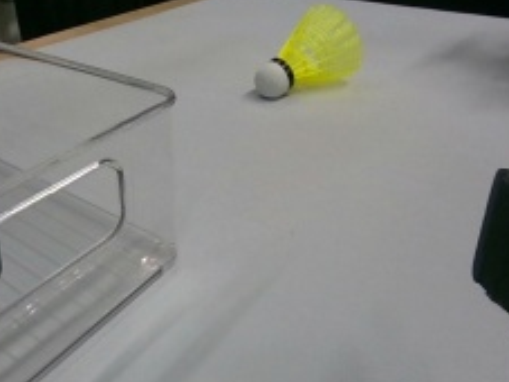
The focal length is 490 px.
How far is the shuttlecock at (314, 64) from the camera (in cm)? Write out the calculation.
Real span ≈ 5.2 cm
Edges: (285, 40), (336, 82)
Span in pixels = √((336 − 285)² + (82 − 40)²) = 66 px
Distance = focal length × real span / span in pixels = 490 × 5.2 / 66 = 38.6 cm
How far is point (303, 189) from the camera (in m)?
0.27
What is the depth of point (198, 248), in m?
0.23
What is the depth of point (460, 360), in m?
0.17
